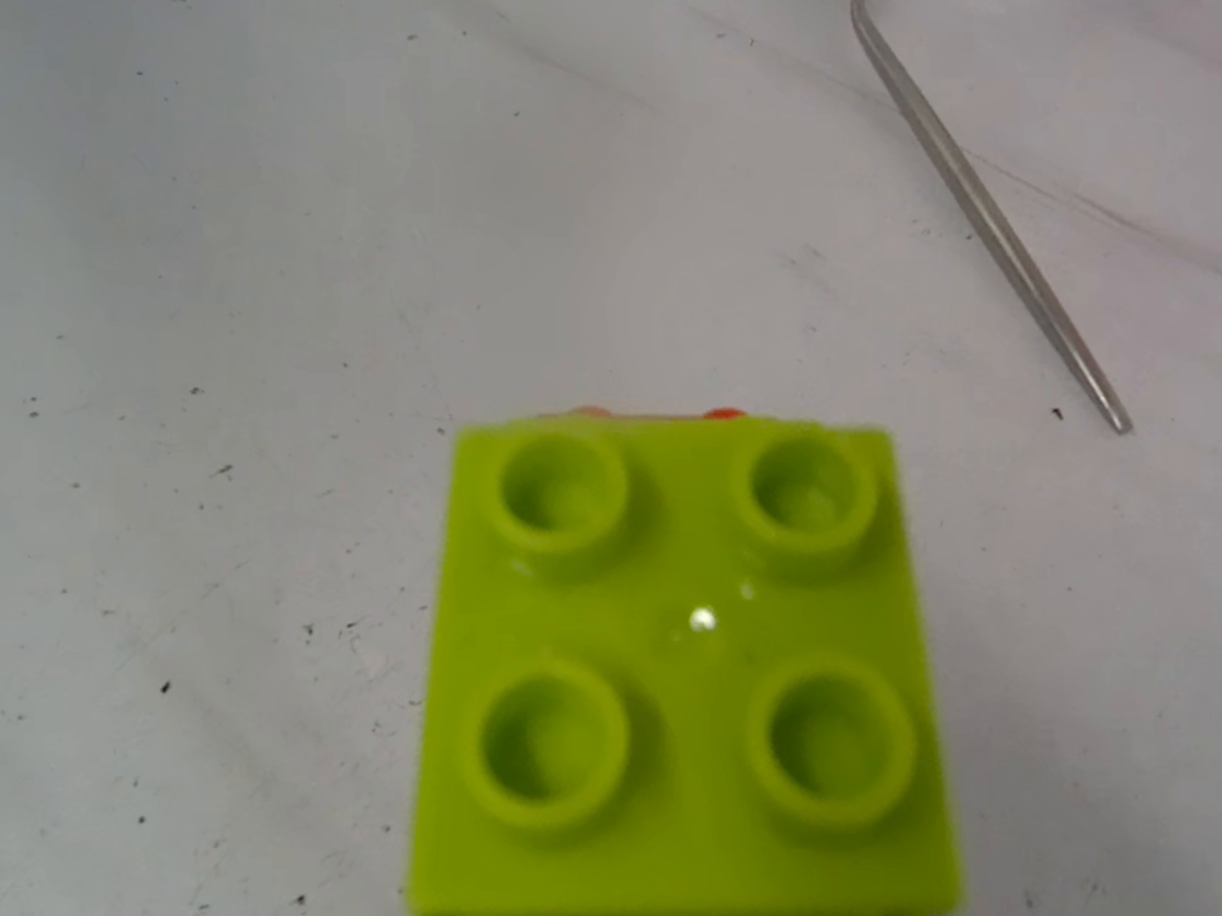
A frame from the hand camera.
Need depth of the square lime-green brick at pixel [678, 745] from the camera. 6.3 centimetres
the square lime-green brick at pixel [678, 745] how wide 3.4 centimetres
